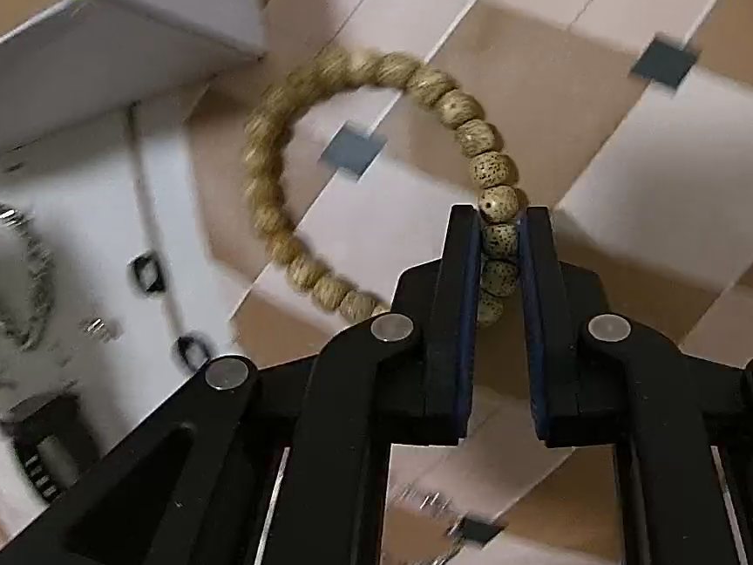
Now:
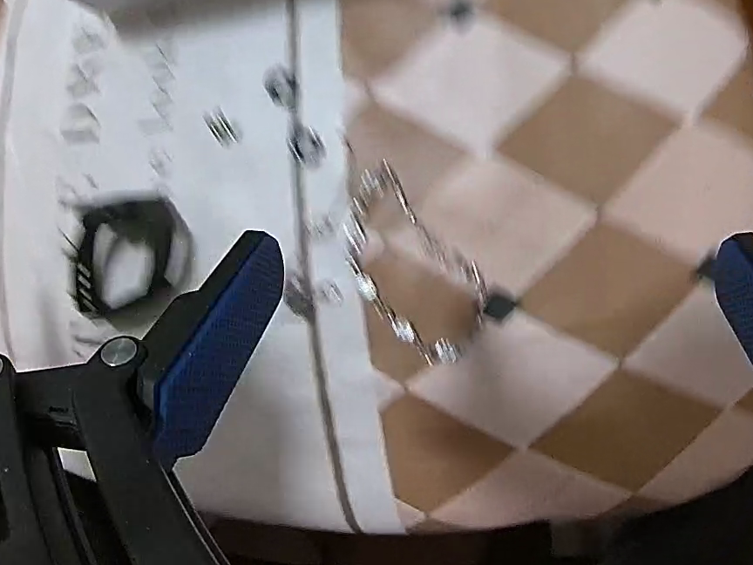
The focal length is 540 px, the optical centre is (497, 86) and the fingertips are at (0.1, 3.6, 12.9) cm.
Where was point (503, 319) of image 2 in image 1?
[485, 544]
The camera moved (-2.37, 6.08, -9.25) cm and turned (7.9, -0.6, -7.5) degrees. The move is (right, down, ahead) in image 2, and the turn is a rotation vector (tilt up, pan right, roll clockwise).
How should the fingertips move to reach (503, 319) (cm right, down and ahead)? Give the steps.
Match in image 1: (485, 544)
Lens distortion: too large to triangulate
Depth by eye: about 19.1 cm
Right of the camera: about 0.2 cm
Down from the camera: about 8.9 cm
From the fingertips = (right, down, depth) - fingertips = (0.2, 8.9, 19.1) - (0.1, 3.6, 12.9) = (0.1, 5.3, 6.2) cm
Between the fingers? no
